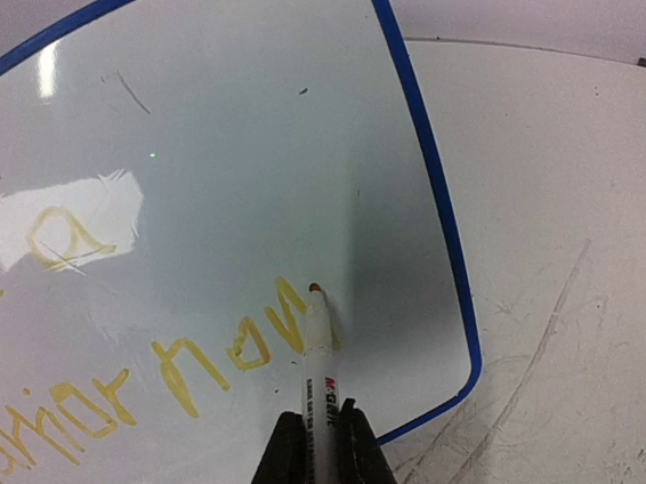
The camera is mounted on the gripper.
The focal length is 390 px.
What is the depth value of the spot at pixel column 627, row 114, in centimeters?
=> Around 29.2 centimeters.
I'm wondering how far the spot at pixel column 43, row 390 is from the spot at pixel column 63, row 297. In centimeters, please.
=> Around 4.7 centimeters.
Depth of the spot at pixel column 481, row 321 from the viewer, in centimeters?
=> Around 21.8 centimeters.
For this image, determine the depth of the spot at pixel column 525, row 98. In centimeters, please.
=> Around 31.3 centimeters.
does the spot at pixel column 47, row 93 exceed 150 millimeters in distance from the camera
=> No.
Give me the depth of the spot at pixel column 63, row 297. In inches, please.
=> Around 4.3 inches.
